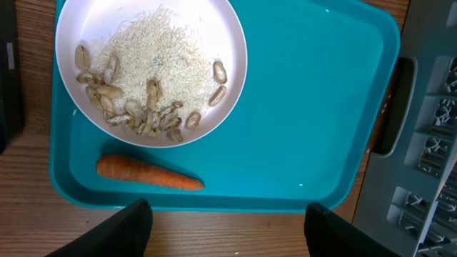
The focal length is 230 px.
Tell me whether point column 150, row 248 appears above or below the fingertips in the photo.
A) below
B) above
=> A
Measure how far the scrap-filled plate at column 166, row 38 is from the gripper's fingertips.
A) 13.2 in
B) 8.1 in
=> B
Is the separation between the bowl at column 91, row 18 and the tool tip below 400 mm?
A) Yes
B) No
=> A
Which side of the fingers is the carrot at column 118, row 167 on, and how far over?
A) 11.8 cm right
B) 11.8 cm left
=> B
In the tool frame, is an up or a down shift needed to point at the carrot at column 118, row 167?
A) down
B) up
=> A
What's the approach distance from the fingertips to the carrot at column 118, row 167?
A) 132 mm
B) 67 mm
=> A
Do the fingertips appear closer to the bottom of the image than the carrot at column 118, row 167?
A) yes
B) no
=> A
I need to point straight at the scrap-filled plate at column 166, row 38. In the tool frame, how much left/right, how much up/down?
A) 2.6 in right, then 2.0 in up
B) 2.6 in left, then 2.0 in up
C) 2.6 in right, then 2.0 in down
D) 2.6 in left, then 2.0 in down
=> B
